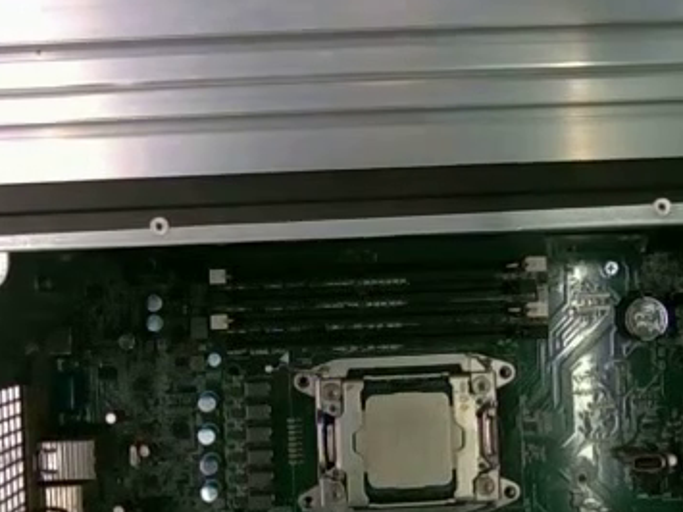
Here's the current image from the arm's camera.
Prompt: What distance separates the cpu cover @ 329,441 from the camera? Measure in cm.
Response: 34.8cm.

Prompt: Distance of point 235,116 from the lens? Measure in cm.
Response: 38.2cm.

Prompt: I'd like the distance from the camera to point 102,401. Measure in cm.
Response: 35.0cm.

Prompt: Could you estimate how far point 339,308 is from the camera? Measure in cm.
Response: 35.3cm.

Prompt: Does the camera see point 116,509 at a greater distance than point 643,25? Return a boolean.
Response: False

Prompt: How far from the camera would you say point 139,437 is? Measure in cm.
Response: 34.8cm.

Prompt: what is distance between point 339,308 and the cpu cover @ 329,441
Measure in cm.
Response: 6.1cm.

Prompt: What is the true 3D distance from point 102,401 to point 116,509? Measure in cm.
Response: 4.9cm.

